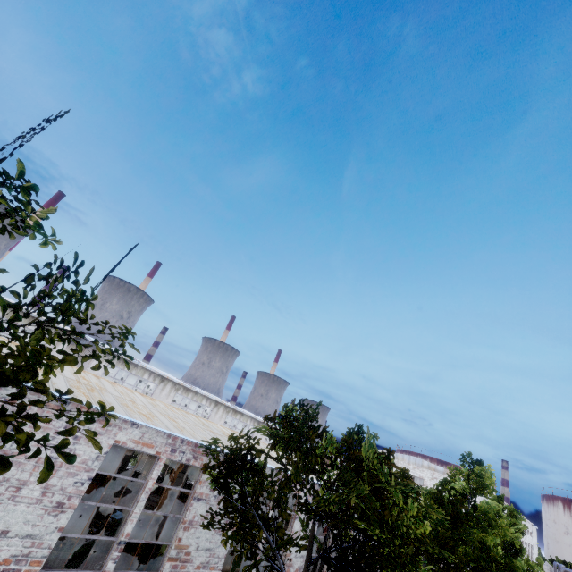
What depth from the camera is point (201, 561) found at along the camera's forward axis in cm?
1041

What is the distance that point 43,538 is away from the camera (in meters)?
7.49

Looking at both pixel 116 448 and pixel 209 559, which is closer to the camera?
pixel 209 559

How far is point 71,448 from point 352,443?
784cm

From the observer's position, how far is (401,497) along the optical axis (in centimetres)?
663

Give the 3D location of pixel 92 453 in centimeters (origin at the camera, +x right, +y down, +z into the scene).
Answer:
(-569, 493, 841)

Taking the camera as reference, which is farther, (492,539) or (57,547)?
(492,539)

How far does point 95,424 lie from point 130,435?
1.18m

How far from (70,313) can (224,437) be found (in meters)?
13.4

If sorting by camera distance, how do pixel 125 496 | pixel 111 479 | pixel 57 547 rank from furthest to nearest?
pixel 125 496, pixel 111 479, pixel 57 547

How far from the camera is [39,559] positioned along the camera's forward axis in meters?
7.41

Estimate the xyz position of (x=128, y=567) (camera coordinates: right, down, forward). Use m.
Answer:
(-6.14, 10.93, 11.12)

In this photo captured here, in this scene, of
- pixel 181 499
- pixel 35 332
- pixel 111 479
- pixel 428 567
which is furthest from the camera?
pixel 181 499

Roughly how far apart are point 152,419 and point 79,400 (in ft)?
30.8

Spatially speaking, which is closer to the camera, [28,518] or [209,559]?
[28,518]

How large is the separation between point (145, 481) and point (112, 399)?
2995 millimetres

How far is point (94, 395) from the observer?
974cm

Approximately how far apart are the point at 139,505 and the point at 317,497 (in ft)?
21.1

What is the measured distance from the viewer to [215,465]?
7.96m

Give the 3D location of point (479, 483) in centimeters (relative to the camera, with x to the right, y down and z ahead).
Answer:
(1277, 1301, 1888)

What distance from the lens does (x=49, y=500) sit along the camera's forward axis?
7652 mm

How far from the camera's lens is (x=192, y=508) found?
10.4 meters

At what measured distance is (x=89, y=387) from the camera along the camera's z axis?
10.6 metres
